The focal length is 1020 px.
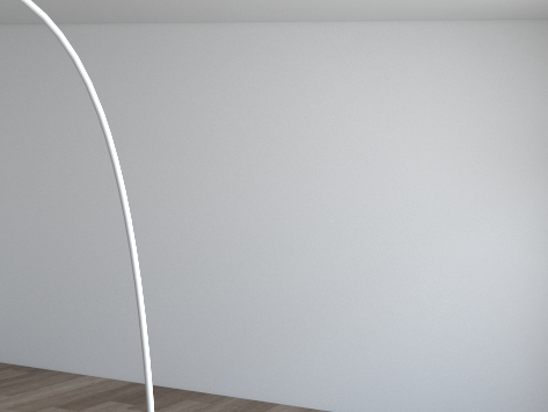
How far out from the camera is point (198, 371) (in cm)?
787

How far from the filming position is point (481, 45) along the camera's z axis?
7.32 metres

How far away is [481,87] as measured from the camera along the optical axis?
288 inches

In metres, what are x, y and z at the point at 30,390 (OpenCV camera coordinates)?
(-1.76, 1.34, 7.30)

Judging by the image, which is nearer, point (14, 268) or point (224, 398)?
point (224, 398)

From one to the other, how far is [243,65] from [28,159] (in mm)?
2009

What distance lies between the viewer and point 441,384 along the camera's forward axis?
7.32 metres

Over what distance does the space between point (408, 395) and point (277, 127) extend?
2167mm

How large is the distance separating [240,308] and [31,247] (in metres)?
1.89

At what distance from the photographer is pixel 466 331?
7287 millimetres

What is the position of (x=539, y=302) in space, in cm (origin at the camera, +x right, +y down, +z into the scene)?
(178, 65, 715)

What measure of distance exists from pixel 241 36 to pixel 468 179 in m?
2.01

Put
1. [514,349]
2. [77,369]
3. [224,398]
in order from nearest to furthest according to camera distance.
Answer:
[514,349] < [224,398] < [77,369]

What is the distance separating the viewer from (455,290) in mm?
7315

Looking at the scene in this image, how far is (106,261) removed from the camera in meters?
8.13

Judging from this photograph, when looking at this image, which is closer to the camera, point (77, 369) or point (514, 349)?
point (514, 349)

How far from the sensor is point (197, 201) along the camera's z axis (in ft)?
26.0

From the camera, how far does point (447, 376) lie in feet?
24.0

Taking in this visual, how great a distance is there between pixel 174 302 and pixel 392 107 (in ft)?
7.27

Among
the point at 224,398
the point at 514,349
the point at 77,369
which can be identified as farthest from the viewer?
the point at 77,369

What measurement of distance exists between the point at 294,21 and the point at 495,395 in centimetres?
303

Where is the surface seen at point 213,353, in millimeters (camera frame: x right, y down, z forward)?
(-461, 1128, 7836)

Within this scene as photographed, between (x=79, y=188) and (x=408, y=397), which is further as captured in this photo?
(x=79, y=188)
